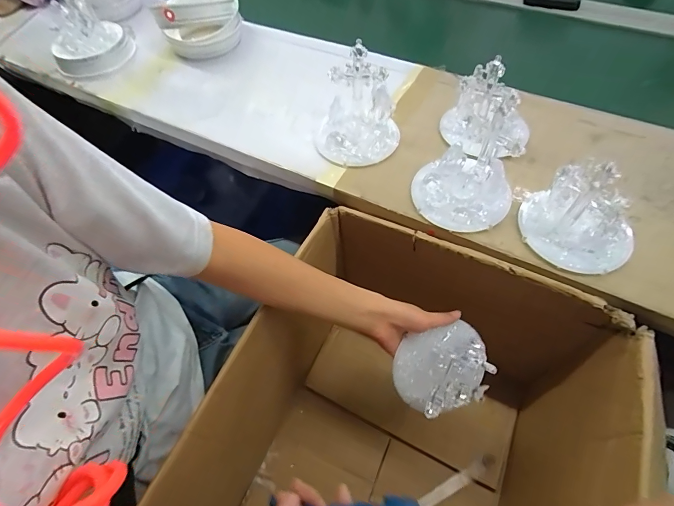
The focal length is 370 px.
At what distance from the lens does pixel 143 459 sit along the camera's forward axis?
0.421 metres

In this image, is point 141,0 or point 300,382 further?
point 141,0

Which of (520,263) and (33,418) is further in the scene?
(520,263)

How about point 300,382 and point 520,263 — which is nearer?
point 520,263

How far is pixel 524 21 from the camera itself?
81.4 centimetres

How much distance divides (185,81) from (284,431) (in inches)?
27.25

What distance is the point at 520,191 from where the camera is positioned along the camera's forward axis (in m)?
0.516

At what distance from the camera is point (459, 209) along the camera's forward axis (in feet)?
1.599

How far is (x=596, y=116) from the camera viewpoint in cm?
58.7

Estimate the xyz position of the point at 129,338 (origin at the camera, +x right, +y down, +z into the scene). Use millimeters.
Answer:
(-188, 77, 333)

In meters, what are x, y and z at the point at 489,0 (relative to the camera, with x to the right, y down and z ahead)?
(0.348, -0.577, 0.844)

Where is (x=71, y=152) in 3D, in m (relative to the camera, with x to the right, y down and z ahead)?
(-0.184, -0.070, 0.256)

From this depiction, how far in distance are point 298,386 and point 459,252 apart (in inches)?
15.96

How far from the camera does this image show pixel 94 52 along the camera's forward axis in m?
0.725

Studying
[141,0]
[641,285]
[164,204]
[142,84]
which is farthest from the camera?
[141,0]

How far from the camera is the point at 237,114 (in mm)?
647

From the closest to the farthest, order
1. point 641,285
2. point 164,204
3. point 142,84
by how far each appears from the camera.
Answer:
point 164,204
point 641,285
point 142,84

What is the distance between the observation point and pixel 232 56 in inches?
29.36

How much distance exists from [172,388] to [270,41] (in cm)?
69.0

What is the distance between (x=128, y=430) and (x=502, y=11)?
102.0cm

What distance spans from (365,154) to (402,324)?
0.873ft

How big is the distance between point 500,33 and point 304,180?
0.653 metres

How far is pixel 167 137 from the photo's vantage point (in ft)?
2.152
